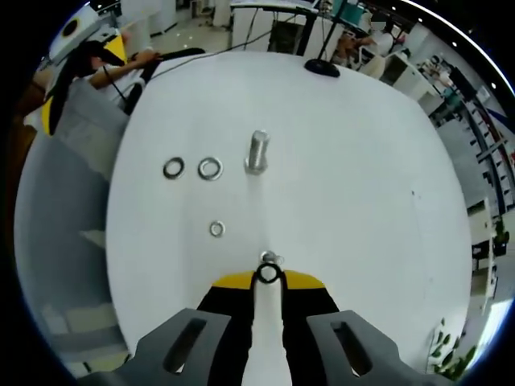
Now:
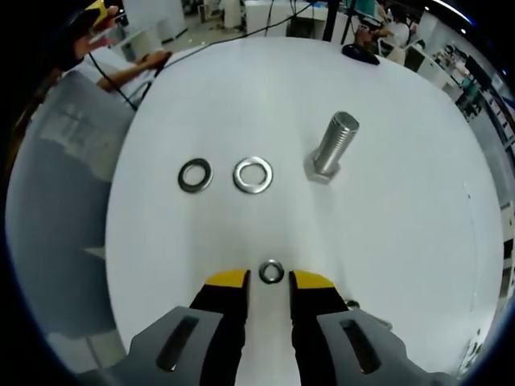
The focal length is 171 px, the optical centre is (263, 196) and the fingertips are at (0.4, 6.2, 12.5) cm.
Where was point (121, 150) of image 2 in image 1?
[118, 149]
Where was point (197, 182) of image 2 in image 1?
[175, 173]
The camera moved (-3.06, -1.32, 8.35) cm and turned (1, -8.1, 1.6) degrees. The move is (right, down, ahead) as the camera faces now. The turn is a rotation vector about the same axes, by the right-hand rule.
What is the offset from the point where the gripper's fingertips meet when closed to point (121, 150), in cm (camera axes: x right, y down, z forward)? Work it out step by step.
Match in image 1: (118, 149)
Lens distortion: too large to triangulate
Depth ≈ 16.9 cm
Right of the camera ≈ -19.6 cm
Down from the camera ≈ -6.3 cm
Offset = (right, down, depth) - fingertips = (-19.6, -6.3, 16.9) - (0.4, 6.2, 12.5) = (-20.0, -12.5, 4.4) cm
Would the fingertips close on that exact spot? no
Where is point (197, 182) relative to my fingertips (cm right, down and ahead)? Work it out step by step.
Match in image 1: (175, 173)
Lens distortion: small
Corrected for the turn = (175, 173) rotated by (-1, 8.1, -1.6) degrees = (203, 179)
Parallax in x = 203 - 197 = 6 px, too small to triangulate
Depth ≈ 14.8 cm
Right of the camera ≈ -6.0 cm
Down from the camera ≈ -1.3 cm
Offset = (right, down, depth) - fingertips = (-6.0, -1.3, 14.8) - (0.4, 6.2, 12.5) = (-6.4, -7.5, 2.3) cm
Would the fingertips close on that exact spot? no
